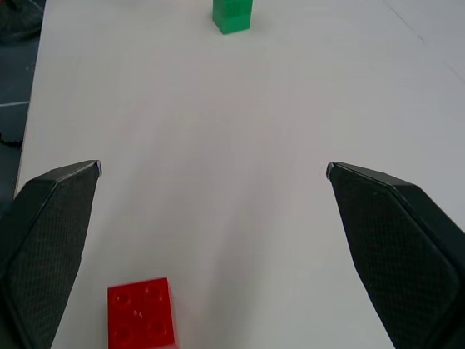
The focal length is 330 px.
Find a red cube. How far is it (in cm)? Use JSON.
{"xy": [140, 313], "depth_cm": 15.7}
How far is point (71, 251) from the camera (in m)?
0.079
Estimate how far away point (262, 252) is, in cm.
20.7
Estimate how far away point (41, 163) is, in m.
0.252
